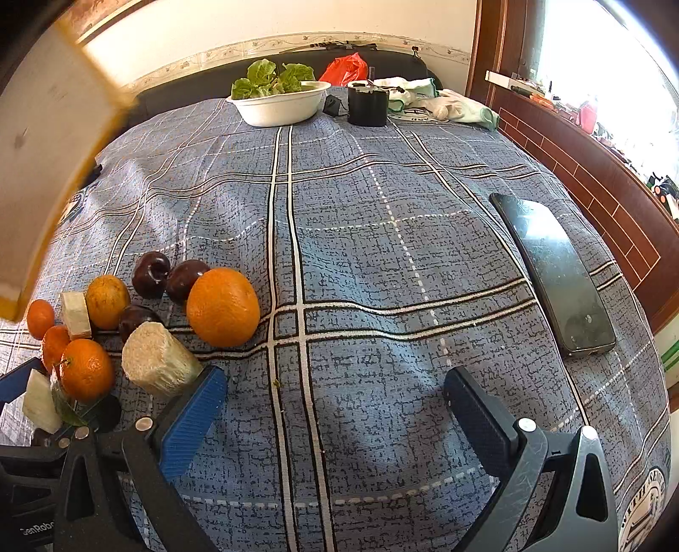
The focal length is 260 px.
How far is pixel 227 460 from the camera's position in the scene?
88mm

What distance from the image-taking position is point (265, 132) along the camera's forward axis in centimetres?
28.1

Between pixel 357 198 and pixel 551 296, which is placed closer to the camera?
pixel 551 296

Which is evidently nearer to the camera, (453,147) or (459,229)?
(459,229)

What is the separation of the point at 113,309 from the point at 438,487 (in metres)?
0.18

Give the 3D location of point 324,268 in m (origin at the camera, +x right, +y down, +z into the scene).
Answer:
(-0.006, -0.014, 0.143)

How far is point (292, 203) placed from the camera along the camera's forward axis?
18.5cm

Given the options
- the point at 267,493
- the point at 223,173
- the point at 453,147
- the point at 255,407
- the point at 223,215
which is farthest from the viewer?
the point at 453,147

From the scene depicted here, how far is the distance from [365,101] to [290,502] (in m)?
0.39

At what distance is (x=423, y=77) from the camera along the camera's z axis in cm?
98.3

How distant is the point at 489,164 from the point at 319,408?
0.30m

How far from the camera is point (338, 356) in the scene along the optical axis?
113 mm

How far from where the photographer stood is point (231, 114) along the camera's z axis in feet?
1.24

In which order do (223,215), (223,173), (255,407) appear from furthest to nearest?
1. (223,173)
2. (223,215)
3. (255,407)

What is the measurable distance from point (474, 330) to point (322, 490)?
0.347 ft

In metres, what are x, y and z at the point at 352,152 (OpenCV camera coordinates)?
(0.016, -0.136, 0.226)

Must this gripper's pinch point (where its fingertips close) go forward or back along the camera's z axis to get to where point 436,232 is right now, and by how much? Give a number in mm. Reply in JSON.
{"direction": "forward", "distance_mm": 37}

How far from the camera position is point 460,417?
86mm

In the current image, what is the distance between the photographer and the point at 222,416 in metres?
0.10

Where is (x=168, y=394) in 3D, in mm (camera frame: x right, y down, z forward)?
(-72, 44, 90)

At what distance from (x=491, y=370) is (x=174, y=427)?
13.6cm

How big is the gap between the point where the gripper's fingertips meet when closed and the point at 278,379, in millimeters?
34

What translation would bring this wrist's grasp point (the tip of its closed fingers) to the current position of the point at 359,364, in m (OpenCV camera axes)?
(0.010, -0.005, -0.018)

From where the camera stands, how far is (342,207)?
0.596ft

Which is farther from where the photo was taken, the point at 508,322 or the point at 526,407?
the point at 508,322

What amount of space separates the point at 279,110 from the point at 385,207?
0.23 meters

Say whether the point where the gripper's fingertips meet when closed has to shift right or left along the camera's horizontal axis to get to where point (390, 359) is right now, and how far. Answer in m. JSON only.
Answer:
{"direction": "right", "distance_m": 0.024}
